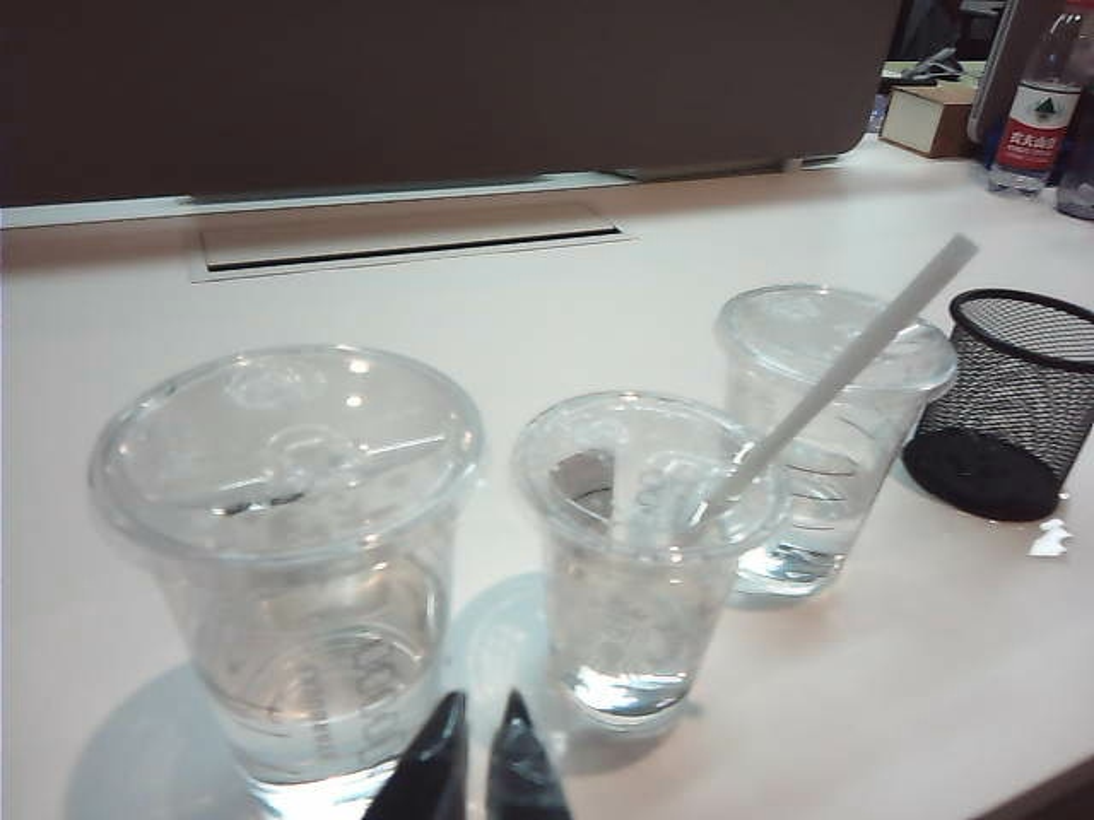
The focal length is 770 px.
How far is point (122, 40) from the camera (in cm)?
61.3
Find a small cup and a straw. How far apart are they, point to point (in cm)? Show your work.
Small cup: pixel (617, 468), depth ≈ 26.8 cm
Straw: pixel (901, 311), depth ≈ 21.4 cm
Offset in the image plane ≈ 8.8 cm
Depth offset = 26.8 − 21.4 = 5.4 cm
Distance = √(offset in the image plane² + depth offset²) = √(8.8² + 5.4²) = 10.3 cm
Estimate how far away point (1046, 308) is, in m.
0.432
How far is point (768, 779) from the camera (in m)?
0.286
